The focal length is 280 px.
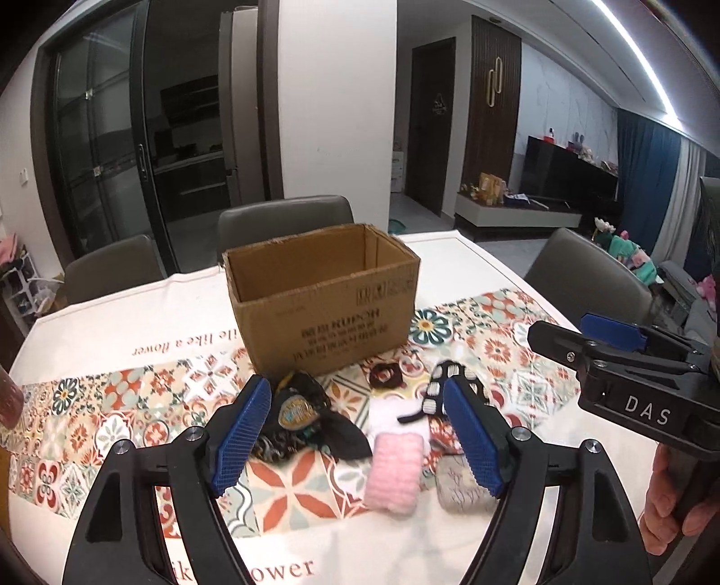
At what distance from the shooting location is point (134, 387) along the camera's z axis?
333mm

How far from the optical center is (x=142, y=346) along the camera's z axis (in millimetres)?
405

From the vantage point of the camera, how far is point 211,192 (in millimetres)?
2757

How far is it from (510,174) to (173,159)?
395.7 cm

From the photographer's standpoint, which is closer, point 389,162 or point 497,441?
point 497,441

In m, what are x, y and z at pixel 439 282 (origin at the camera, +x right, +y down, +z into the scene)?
(0.177, -0.050, 0.573)

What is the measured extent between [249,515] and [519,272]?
94.12 inches

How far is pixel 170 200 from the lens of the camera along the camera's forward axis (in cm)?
262.1

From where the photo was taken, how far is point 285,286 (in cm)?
43.6

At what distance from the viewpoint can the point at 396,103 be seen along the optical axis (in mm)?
2979

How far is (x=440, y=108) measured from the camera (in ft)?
7.714

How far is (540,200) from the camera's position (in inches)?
99.88

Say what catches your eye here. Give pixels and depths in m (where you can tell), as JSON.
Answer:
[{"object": "brown scrunchie", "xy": [385, 376], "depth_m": 0.380}, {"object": "patterned tablecloth", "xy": [90, 432]}, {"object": "dark patterned cloth", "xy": [302, 419], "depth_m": 0.271}, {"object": "cardboard box", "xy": [324, 306], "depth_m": 0.307}, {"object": "pink fluffy roll", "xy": [396, 473], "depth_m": 0.237}]

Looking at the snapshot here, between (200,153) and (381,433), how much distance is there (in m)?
3.616

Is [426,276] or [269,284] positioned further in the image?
[426,276]

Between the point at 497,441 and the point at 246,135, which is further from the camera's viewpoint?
the point at 246,135

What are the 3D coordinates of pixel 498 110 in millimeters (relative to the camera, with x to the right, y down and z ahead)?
(1363, -1884, 1900)

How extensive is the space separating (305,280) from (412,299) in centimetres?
18.0
